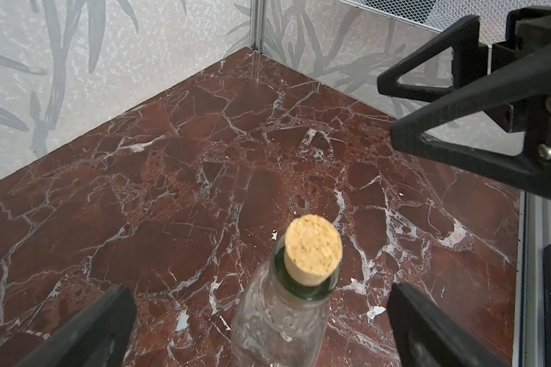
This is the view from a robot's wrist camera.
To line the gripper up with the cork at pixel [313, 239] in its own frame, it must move 0.010 m up.
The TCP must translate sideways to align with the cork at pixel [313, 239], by 0.021 m to the right.
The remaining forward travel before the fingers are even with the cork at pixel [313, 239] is 0.016 m.
